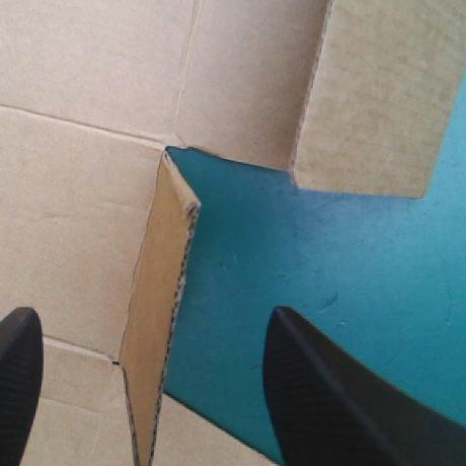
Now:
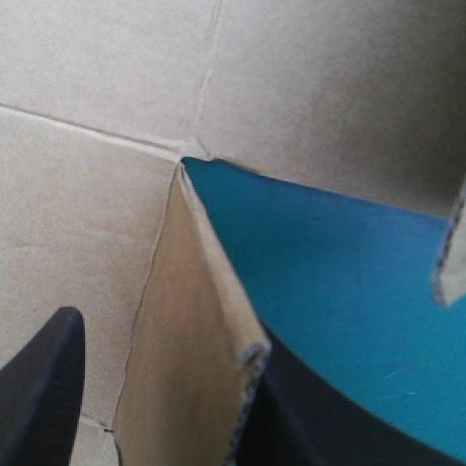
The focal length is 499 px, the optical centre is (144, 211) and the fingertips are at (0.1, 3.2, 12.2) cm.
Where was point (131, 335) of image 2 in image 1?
[132, 283]
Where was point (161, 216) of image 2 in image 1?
[152, 190]
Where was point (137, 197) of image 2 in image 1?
[135, 177]
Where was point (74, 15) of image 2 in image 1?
[91, 50]
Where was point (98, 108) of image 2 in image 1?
[107, 114]
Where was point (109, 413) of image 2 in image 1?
[116, 348]
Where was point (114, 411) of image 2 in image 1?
[120, 345]
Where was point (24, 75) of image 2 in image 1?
[56, 92]
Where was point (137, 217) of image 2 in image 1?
[135, 192]
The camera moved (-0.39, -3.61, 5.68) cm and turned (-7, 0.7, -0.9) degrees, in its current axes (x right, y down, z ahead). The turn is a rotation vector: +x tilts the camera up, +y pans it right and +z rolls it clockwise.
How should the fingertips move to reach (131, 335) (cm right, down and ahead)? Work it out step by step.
Same point in image 1: (132, 283)
Lens distortion: small
With the camera's turn undone = (132, 283) rotated by (7, -0.7, 0.9) degrees = (125, 221)
Disparity in y = 221 - 335 = -114 px
Pixels from centre = 221 - 211 = 10 px
Depth = (focal length * move down - pixels from centre * move ahead) / disparity = (499 * (-3.61) - 10 * 5.68) / (-114) = (-1801.39 - 56.8) / (-114) = -1858.19 / (-114) = 16.3 cm
Right of the camera = (x - centre x) * depth / focal length = (131 - 144) * 16.3 / 499 = -0.4 cm
Down from the camera = (y - centre y) * depth / focal length = (335 - 211) * 16.3 / 499 = 4.1 cm
From the fingertips = (right, down, depth) - fingertips = (-0.4, 4.1, 16.3) - (0.1, 3.2, 12.2) = (-0.5, 0.9, 4.1) cm
Is that point where the fingertips would close? no
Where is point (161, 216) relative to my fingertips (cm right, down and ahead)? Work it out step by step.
Same point in image 1: (152, 190)
Lens distortion: small
With the camera's turn undone = (152, 190) rotated by (7, -0.7, 0.9) degrees = (147, 128)
Disparity in y = 128 - 216 = -88 px
Pixels from centre = 128 - 211 = -83 px
Depth = (focal length * move down - pixels from centre * move ahead) / disparity = (499 * (-3.61) - (-83) * 5.68) / (-88) = (-1801.39 - (-471.44)) / (-88) = -1329.95 / (-88) = 15.1 cm
Right of the camera = (x - centre x) * depth / focal length = (161 - 144) * 15.1 / 499 = 0.5 cm
Down from the camera = (y - centre y) * depth / focal length = (216 - 211) * 15.1 / 499 = 0.2 cm
From the fingertips = (right, down, depth) - fingertips = (0.5, 0.2, 15.1) - (0.1, 3.2, 12.2) = (0.4, -3.0, 2.9) cm
Is that point where the fingertips would close? no
